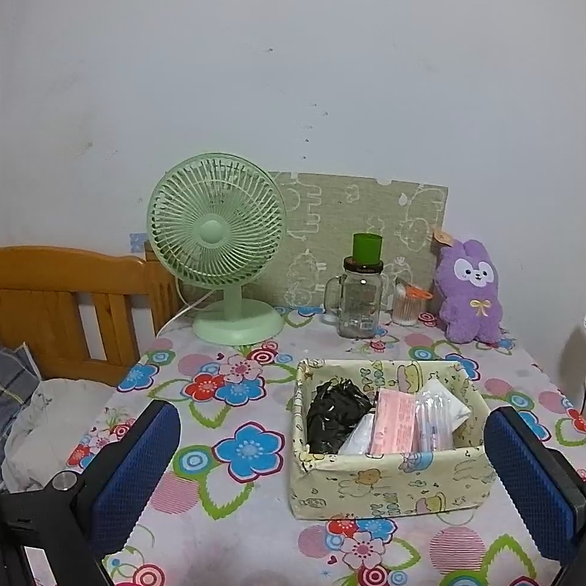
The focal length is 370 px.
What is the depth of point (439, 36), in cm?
59.3
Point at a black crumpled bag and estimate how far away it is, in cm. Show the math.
Location: (335, 413)
Endpoints: (312, 400), (352, 433)
Apparent size = √((352 − 312)² + (433 − 400)²) = 52 px
True size ≈ 5.2 cm
Distance = focal length × true size / apparent size = 370 × 5.2 / 52 = 37.0 cm
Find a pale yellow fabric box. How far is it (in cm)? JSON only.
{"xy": [385, 490], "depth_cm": 29.0}
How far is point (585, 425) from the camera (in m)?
0.44
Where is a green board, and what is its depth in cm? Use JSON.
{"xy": [362, 222], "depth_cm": 74.5}
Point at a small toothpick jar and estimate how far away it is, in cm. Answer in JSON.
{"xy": [406, 306], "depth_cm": 72.3}
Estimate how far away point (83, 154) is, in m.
0.64
